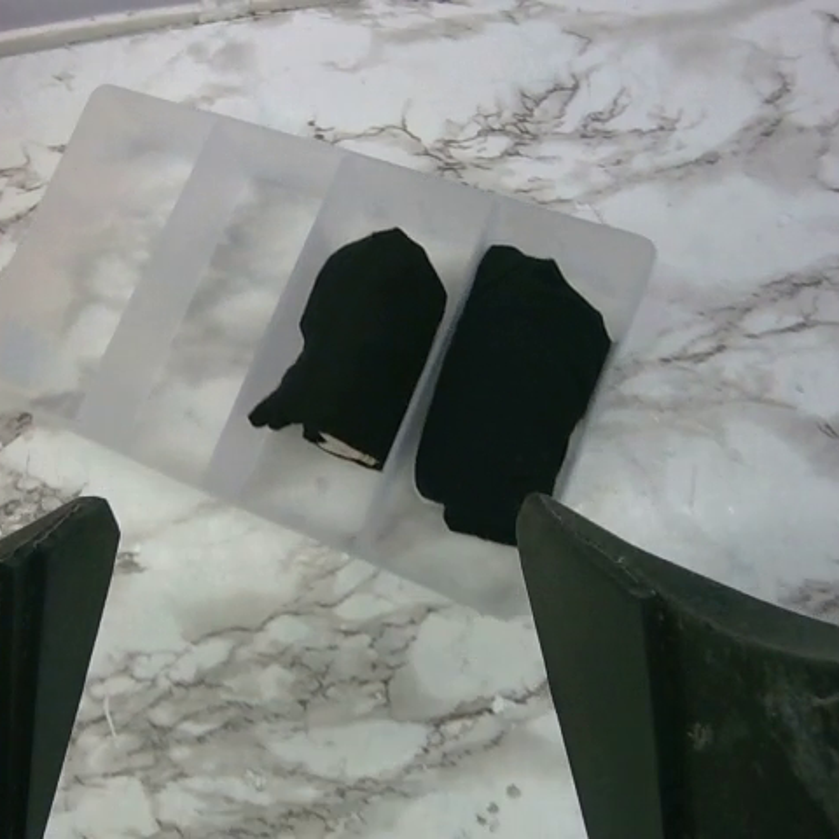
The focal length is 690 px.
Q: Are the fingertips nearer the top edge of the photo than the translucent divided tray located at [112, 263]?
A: no
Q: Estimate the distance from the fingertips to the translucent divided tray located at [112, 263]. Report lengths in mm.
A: 298
